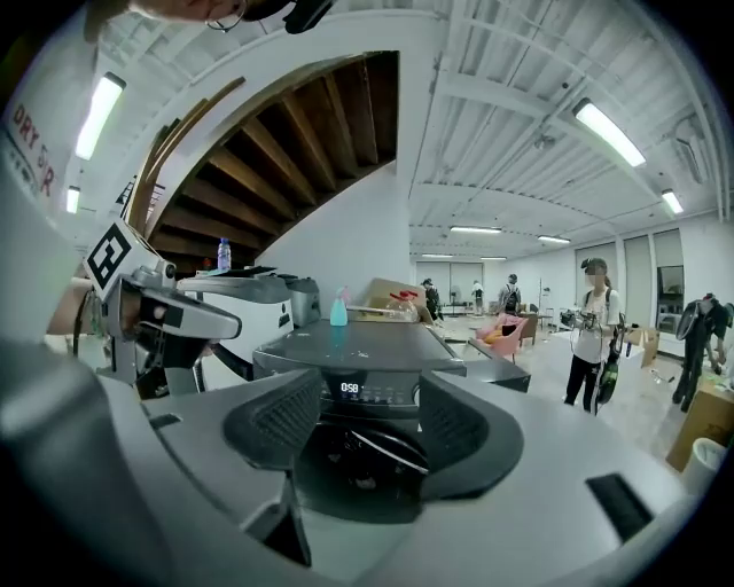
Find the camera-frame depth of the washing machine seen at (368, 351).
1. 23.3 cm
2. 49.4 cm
2
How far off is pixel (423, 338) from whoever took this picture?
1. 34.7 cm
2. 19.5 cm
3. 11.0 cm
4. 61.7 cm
4
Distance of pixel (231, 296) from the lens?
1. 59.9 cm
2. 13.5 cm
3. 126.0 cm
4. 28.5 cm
1
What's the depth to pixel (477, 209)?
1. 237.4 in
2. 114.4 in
2
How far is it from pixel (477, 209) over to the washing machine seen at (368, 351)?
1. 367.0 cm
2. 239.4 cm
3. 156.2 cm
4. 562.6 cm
1
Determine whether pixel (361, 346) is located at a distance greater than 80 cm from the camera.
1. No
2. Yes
1
